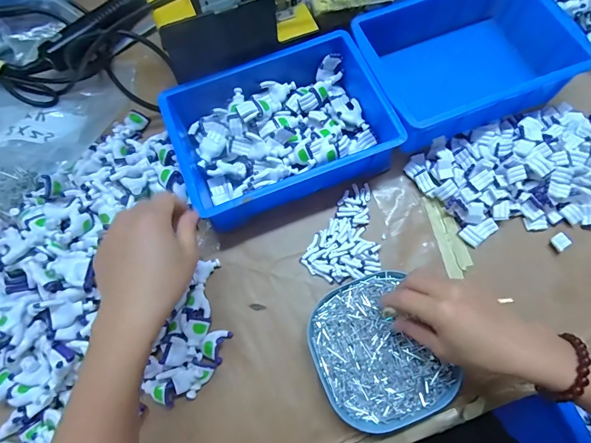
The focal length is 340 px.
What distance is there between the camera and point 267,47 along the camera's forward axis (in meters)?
0.430

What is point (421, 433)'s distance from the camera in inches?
14.36

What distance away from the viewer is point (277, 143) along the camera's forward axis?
0.439m

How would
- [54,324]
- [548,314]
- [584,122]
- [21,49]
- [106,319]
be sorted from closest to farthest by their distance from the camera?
[106,319], [54,324], [548,314], [584,122], [21,49]

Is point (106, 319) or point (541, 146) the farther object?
point (541, 146)

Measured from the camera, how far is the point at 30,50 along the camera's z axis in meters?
0.506

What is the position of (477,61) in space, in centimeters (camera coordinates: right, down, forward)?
(29.3, -25.7, 55.5)

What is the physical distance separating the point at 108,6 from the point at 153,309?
1.735 feet

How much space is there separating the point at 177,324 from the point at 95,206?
6.36 inches

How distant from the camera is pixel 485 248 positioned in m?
0.420

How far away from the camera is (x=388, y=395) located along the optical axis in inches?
13.66

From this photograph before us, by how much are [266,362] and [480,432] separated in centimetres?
24.6

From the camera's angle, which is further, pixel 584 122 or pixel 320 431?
pixel 584 122

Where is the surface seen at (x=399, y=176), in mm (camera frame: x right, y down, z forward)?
(135, -59, 449)

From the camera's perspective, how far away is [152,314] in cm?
23.8

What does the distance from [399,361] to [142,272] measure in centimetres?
26.5

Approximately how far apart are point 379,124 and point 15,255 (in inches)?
17.12

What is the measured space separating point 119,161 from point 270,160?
19.2cm

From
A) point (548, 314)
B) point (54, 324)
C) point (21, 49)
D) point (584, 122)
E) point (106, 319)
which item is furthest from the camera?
point (21, 49)

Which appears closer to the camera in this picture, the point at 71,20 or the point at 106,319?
the point at 106,319

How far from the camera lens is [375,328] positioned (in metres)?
0.365

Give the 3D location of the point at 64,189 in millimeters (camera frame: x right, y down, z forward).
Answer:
(-272, -38, 407)

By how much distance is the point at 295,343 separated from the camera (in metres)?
0.384
